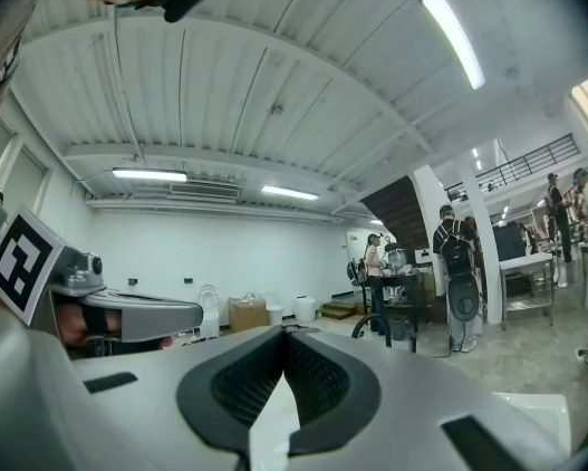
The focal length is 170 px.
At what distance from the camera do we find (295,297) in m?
3.803

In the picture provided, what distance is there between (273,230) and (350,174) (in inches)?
82.43

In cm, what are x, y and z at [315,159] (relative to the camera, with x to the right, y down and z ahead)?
(35.2, -124.4, 262.0)

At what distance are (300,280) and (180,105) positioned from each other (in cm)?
390.4

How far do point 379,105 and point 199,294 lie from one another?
3.986 meters

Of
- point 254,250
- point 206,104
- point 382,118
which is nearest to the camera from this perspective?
point 206,104

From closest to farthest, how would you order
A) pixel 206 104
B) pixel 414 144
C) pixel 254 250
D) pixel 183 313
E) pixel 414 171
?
pixel 183 313, pixel 206 104, pixel 414 144, pixel 414 171, pixel 254 250

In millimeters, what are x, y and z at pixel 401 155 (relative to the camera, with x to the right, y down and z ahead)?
(1890, -1405, 2572)

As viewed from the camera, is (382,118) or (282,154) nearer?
(382,118)

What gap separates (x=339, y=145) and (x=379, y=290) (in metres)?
2.223

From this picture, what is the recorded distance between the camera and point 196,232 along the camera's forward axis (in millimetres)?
3129

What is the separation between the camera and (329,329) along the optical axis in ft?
8.893

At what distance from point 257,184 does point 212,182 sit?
84.1 cm

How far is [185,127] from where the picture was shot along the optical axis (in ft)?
5.343

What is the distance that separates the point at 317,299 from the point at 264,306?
1.825m

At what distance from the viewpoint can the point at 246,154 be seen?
7.609ft

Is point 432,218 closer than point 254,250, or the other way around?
point 432,218

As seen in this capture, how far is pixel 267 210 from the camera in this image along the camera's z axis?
355.4 centimetres

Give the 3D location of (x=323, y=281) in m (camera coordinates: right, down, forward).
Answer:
(0.768, 1.210, 4.299)

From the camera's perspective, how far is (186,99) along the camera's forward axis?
1295mm

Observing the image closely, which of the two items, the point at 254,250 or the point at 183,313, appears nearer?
the point at 183,313

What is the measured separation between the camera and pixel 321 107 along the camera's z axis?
1.690 metres

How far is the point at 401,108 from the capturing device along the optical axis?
1.649m
